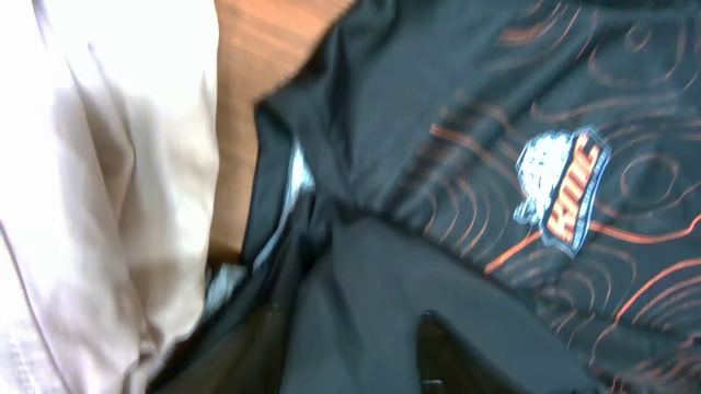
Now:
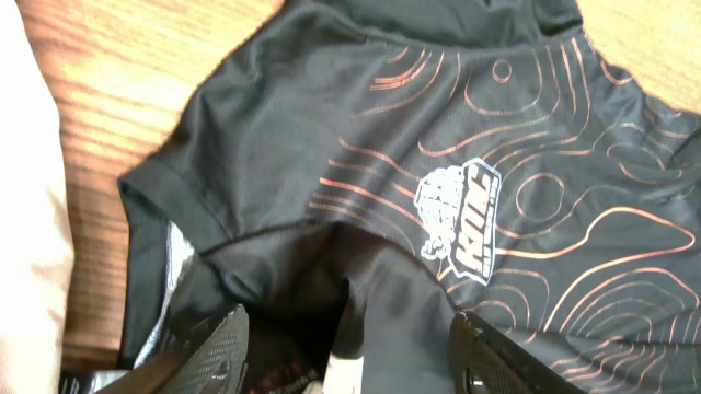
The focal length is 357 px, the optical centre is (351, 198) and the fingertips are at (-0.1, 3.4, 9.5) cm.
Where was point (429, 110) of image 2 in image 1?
[551, 72]
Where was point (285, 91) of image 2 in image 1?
[414, 35]
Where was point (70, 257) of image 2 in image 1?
[217, 164]
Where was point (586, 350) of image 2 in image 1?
[665, 349]
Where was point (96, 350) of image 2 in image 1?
[223, 246]
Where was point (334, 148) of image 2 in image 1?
[450, 99]
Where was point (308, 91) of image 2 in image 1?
[435, 37]
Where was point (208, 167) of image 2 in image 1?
[337, 100]
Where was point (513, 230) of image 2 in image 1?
[611, 208]
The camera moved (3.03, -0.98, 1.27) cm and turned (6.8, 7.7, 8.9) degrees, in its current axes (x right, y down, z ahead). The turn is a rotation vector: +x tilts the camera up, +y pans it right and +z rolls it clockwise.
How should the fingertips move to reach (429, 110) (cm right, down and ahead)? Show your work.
Same point in image 1: (551, 72)
Lens distortion: small
Without the rotation = (551, 72) rotated by (-6.8, -7.7, -8.9) degrees = (470, 101)
Parallax in x = 470 − 429 = 41 px
Pixels from centre = 470 − 351 = 119 px
Depth = (focal length × move right − pixels from centre × move ahead) ÷ parallax = (357 × 3.03 − 119 × 1.27) ÷ 41 = (1081.71 − 151.13) ÷ 41 = 930.58 ÷ 41 = 22.7 cm
Right of the camera = (x − centre x) × depth ÷ focal length = (429 − 351) × 22.7 ÷ 357 = 5.0 cm
Down from the camera = (y − centre y) × depth ÷ focal length = (110 − 198) × 22.7 ÷ 357 = -5.6 cm
Offset = (right, down, depth) − fingertips = (5.0, -5.6, 22.7) − (-0.1, 3.4, 9.5) = (5.1, -9.0, 13.2) cm
Is that point where the fingertips would close? no
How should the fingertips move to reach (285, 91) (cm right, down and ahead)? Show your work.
Same point in image 1: (414, 35)
Lens distortion: small
Without the rotation = (414, 35) rotated by (-6.8, -7.7, -8.9) degrees = (343, 81)
Parallax in x = 343 − 285 = 58 px
Pixels from centre = 343 − 351 = -8 px
Depth = (focal length × move right − pixels from centre × move ahead) ÷ parallax = (357 × 3.03 − (-8) × 1.27) ÷ 58 = (1081.71 − (-10.16)) ÷ 58 = 1091.87 ÷ 58 = 18.8 cm
Right of the camera = (x − centre x) × depth ÷ focal length = (285 − 351) × 18.8 ÷ 357 = -3.5 cm
Down from the camera = (y − centre y) × depth ÷ focal length = (91 − 198) × 18.8 ÷ 357 = -5.6 cm
Offset = (right, down, depth) − fingertips = (-3.5, -5.6, 18.8) − (-0.1, 3.4, 9.5) = (-3.4, -9.0, 9.3) cm
Is that point where the fingertips would close? no
